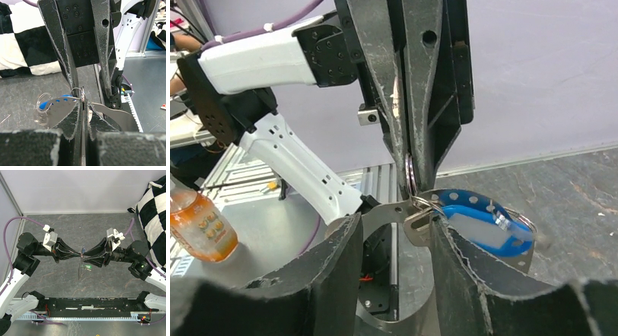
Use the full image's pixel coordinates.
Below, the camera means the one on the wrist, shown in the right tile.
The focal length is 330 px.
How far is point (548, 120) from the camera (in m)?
0.78
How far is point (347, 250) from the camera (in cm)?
10.3
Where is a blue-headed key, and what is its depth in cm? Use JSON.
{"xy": [485, 228], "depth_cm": 14.9}
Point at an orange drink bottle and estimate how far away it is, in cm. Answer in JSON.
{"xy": [196, 224], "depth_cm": 62.8}
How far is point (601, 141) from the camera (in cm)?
81.2
